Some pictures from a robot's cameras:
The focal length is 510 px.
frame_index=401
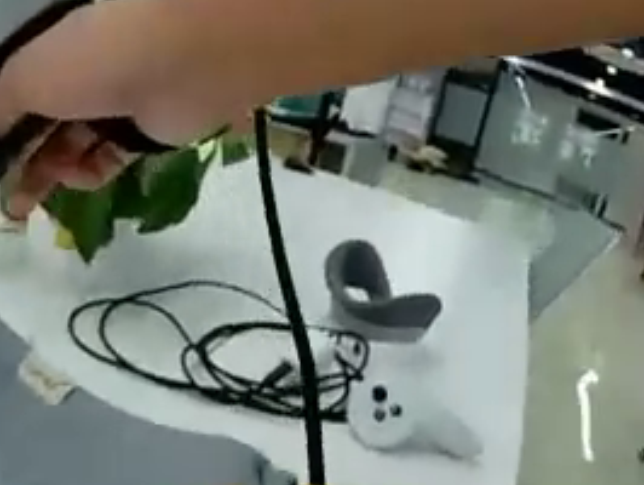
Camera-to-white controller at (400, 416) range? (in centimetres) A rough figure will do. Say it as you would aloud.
Forty-four centimetres.
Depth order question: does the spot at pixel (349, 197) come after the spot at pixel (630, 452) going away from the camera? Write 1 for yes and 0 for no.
0
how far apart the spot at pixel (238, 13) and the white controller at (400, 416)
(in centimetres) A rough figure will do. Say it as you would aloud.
Thirty-nine centimetres.
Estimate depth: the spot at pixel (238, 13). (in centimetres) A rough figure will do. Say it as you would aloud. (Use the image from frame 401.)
Fourteen centimetres.
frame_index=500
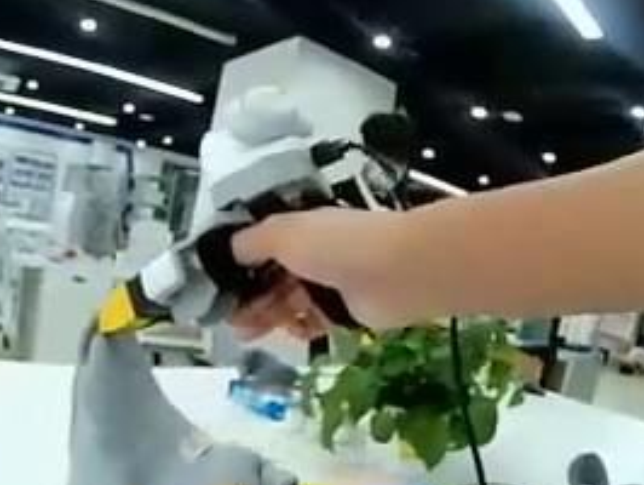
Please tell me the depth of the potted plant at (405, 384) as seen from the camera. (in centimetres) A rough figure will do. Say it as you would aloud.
Eighty-two centimetres.
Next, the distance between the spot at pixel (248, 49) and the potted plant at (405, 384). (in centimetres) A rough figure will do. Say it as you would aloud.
Four hundred centimetres.
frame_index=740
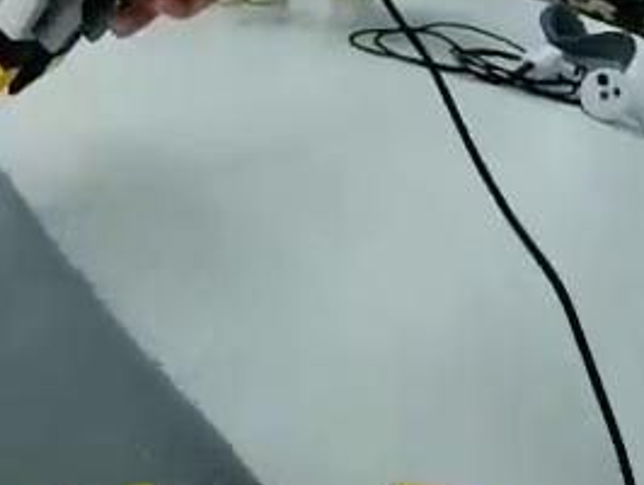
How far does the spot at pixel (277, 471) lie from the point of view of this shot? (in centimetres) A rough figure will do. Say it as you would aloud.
Sixteen centimetres.
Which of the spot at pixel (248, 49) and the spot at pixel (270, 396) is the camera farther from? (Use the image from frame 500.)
The spot at pixel (248, 49).
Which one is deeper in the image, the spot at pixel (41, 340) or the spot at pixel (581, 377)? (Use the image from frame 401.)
The spot at pixel (581, 377).
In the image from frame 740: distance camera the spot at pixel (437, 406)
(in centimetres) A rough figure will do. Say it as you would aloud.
Nineteen centimetres.
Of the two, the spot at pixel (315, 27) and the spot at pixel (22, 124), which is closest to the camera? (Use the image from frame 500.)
The spot at pixel (315, 27).
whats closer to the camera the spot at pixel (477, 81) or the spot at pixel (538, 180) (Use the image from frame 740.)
The spot at pixel (538, 180).
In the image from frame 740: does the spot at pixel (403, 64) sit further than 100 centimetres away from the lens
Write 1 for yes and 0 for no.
0
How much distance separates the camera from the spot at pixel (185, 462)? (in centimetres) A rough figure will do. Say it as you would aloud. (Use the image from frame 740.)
Sixteen centimetres.
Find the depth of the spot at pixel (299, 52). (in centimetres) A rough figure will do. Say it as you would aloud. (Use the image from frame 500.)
Three hundred sixty-two centimetres.
